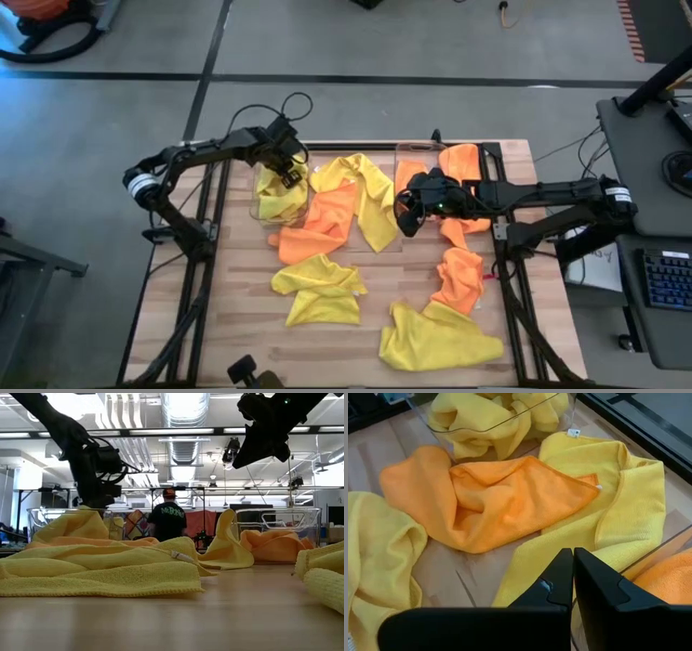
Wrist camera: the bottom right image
the orange towel located at [499, 501] estimated length: 28.7 cm
the yellow towel located at [628, 508]–the orange towel located at [499, 501] distance: 17.5 cm
